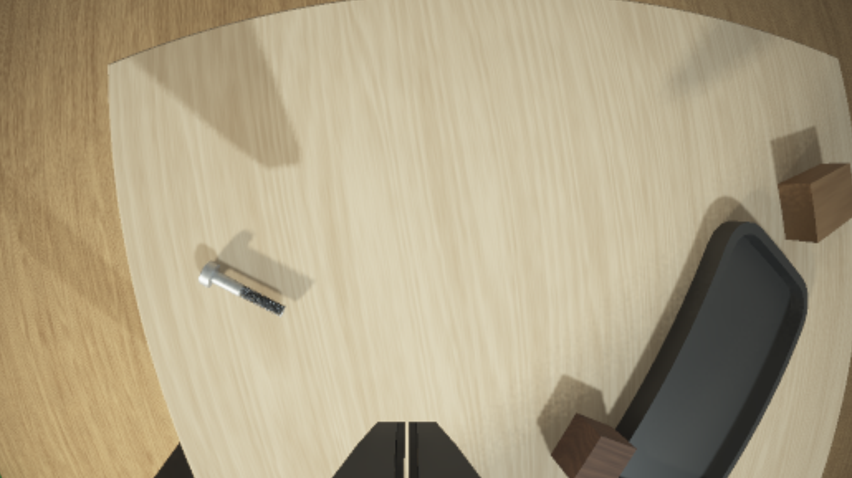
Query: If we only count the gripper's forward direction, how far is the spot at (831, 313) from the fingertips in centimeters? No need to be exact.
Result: 12
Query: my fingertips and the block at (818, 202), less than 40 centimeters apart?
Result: yes
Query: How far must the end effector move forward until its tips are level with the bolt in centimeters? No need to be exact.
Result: 7
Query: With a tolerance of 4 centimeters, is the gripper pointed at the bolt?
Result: no
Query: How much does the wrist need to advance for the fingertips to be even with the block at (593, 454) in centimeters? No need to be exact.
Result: 6
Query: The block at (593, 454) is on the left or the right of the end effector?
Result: right
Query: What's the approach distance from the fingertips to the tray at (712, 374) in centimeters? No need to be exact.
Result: 10
